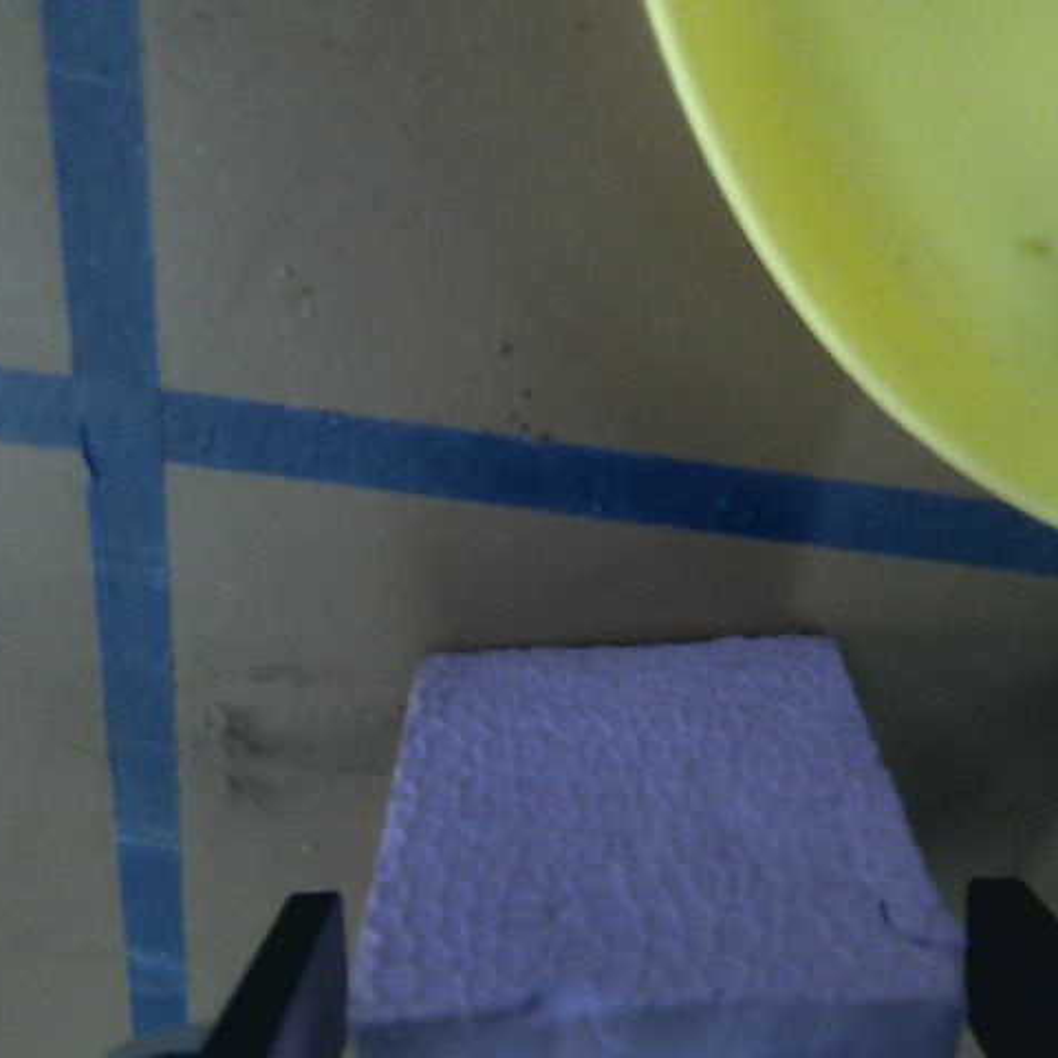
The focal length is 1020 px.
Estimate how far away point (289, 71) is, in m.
0.106
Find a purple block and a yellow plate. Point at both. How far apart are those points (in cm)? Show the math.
Purple block: at (646, 849), depth ~ 11.1 cm
Yellow plate: at (1003, 203), depth ~ 11.0 cm
Gap in the image plane ~ 8.0 cm
Depth gap = 11.1 - 11.0 = 0.1 cm
Distance = sqrt(gap in the image plane**2 + depth gap**2) = sqrt(8.0**2 + 0.1**2) = 8.0 cm
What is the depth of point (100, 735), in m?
0.150
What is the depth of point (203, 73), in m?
0.106
